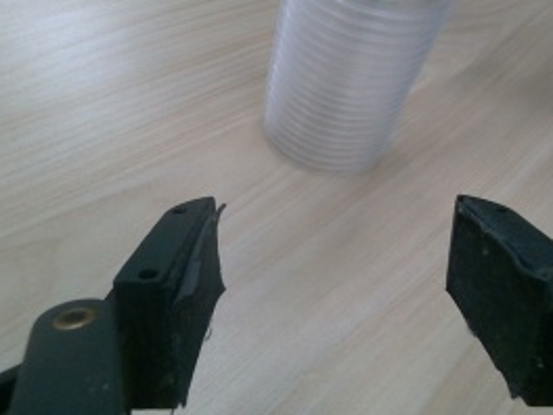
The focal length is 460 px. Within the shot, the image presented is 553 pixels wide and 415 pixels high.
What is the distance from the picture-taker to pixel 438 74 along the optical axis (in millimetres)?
313

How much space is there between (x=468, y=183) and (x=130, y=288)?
22.5 cm

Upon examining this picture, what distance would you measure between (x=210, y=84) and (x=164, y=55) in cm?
3.6

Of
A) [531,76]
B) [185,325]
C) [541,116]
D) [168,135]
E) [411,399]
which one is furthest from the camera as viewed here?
[531,76]

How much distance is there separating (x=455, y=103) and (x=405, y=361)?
18.5 cm

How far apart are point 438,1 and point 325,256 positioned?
0.380 feet

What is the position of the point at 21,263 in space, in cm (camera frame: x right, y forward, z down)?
(-10.1, 18.3, 2.2)

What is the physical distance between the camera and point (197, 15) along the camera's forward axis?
1.005 feet

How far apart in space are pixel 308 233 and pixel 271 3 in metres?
0.20

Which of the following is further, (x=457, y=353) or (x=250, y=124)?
(x=250, y=124)

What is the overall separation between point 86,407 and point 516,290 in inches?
2.64

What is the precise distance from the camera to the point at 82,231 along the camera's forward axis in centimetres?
19.6

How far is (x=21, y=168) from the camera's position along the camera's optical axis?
20.9 centimetres

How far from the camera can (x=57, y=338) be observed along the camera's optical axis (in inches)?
2.57

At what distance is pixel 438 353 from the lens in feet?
0.62

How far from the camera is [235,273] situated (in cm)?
19.6

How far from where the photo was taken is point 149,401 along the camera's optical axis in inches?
2.99

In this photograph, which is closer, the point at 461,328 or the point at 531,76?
the point at 461,328

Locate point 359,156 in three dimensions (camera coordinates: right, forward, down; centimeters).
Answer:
(4.2, 22.9, -2.6)

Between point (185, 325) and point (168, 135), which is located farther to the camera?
point (168, 135)

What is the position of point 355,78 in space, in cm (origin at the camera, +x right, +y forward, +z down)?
(3.3, 19.0, -5.4)

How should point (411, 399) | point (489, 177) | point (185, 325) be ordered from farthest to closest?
point (489, 177) > point (411, 399) > point (185, 325)

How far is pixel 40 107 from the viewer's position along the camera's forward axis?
233mm
